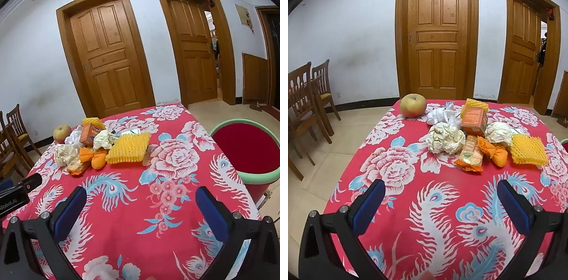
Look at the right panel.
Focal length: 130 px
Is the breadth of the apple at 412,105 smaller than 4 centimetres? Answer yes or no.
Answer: No
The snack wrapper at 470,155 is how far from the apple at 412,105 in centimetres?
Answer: roughly 20.3 centimetres
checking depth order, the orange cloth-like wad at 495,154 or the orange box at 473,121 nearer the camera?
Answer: The orange cloth-like wad is nearer.
